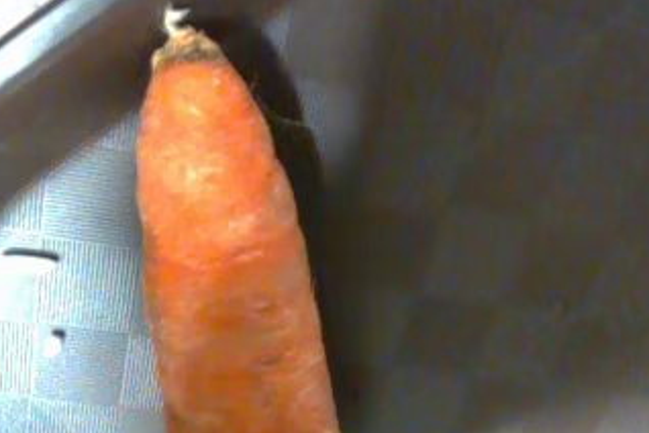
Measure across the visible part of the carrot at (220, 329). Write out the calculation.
Actual size ≈ 1.9 cm
Edge pixels: (156, 342), (314, 312)
Size in pixels = √((314 − 156)² + (342 − 312)²) = 161 px
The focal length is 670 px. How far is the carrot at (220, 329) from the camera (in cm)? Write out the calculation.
Depth = focal length × actual size / size in pixels = 670 × 1.9 / 161 = 7.9 cm
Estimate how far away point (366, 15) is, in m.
0.076
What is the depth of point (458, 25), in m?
0.077
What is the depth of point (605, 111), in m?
0.084
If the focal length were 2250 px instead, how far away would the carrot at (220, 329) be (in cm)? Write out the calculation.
Depth = focal length × actual size / size in pixels = 2250 × 1.9 / 161 = 26.6 cm
